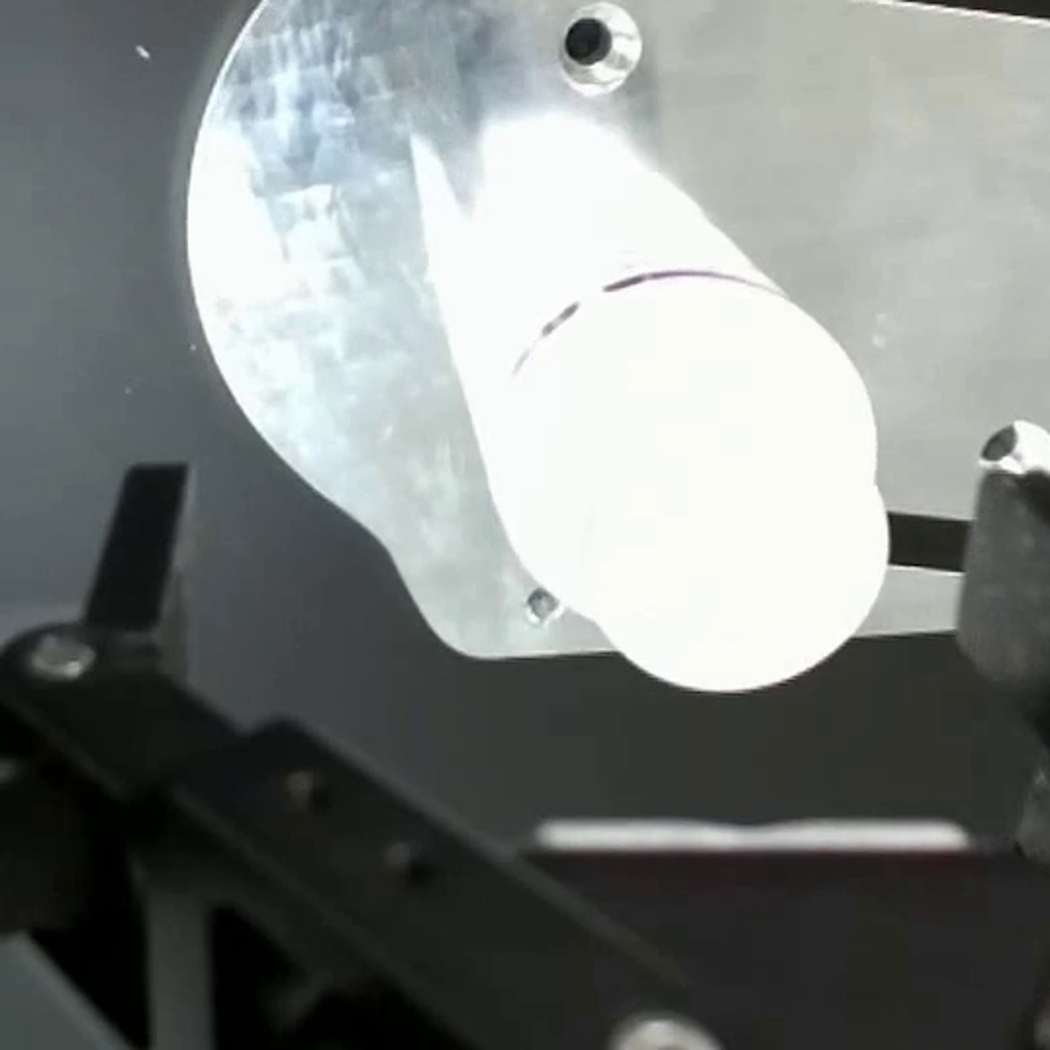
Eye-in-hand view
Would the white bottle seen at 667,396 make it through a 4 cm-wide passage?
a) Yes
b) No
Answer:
b
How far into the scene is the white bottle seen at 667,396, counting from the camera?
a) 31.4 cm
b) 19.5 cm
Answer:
b
